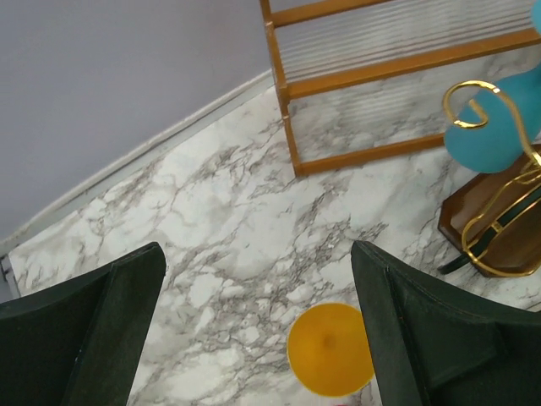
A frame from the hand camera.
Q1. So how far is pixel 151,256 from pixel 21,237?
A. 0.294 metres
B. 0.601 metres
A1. B.

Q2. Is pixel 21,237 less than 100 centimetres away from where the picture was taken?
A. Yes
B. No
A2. A.

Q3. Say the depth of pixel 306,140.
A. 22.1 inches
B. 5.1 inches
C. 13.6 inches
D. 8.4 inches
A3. A.

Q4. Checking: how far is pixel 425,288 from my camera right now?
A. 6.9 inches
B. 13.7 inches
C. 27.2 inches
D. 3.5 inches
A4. D.

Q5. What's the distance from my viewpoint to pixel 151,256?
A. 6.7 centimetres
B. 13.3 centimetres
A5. B.

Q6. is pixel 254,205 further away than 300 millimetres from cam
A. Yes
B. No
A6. A.

